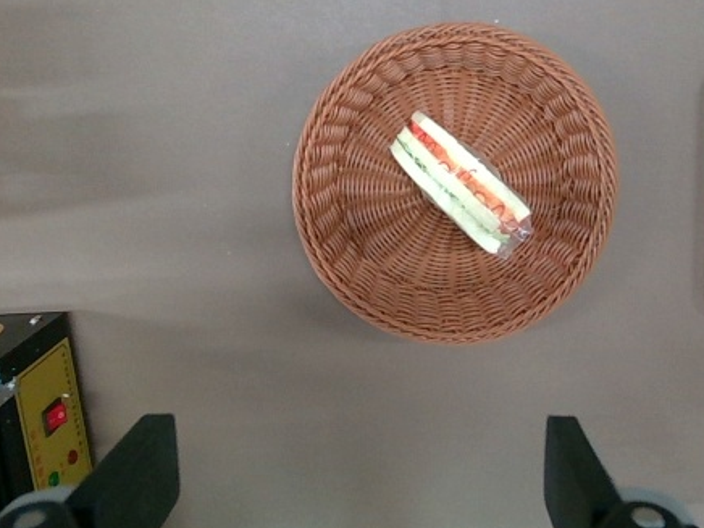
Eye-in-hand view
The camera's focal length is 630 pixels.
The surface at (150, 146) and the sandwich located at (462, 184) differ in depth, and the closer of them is the sandwich located at (462, 184).
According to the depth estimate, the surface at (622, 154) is 59cm from the camera.
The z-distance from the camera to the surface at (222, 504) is 73cm.
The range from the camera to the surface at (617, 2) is 55cm.
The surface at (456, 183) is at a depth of 52cm.
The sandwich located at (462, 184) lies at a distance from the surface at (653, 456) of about 40cm.
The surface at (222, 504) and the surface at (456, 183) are 46cm apart.
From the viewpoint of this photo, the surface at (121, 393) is 69cm away.
